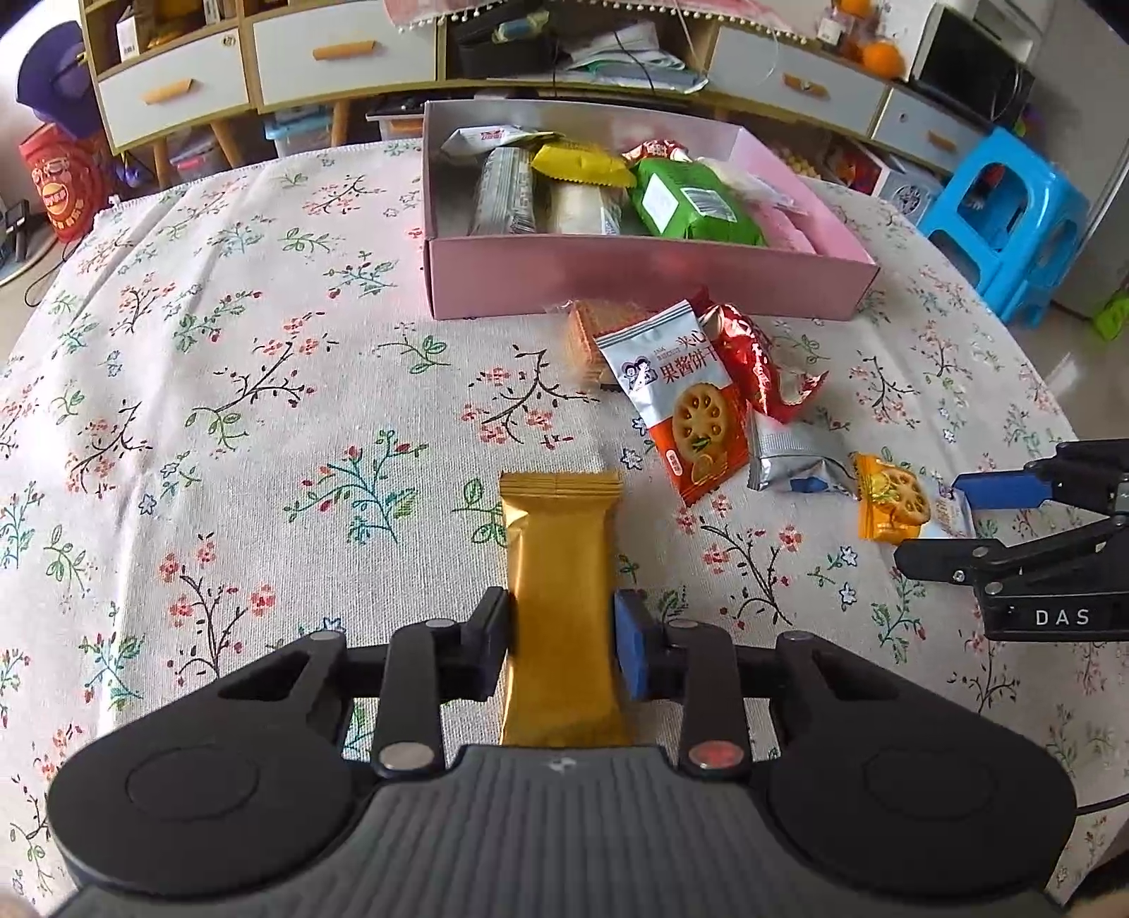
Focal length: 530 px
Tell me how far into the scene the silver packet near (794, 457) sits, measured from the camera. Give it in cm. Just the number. 19.4
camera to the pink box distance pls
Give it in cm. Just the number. 20.9
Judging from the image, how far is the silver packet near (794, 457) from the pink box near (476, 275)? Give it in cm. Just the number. 15.0
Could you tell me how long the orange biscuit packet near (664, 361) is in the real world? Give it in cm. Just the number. 7.0
